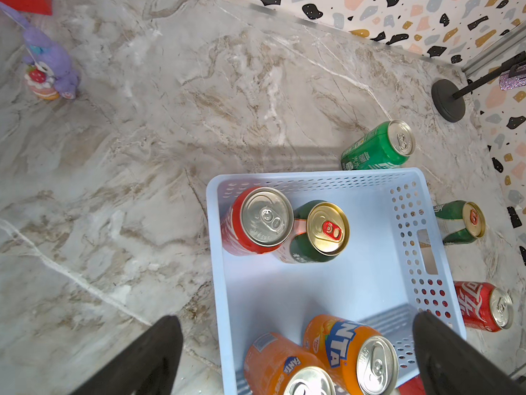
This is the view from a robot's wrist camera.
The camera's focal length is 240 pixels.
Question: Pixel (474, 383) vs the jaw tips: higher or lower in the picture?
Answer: lower

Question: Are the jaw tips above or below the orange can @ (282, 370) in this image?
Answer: above

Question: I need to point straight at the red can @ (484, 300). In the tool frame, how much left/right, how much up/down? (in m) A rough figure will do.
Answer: 0.27 meters to the right and 0.20 meters down

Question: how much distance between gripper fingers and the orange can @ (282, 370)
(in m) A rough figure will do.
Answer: 0.16 meters

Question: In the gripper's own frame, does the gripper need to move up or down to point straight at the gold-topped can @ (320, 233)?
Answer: down

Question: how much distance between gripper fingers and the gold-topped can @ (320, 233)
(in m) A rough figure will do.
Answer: 0.16 meters

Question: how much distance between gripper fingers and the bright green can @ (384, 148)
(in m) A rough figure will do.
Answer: 0.29 meters

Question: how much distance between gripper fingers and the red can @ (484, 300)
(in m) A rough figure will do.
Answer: 0.38 meters

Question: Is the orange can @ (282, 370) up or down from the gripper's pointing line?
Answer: down

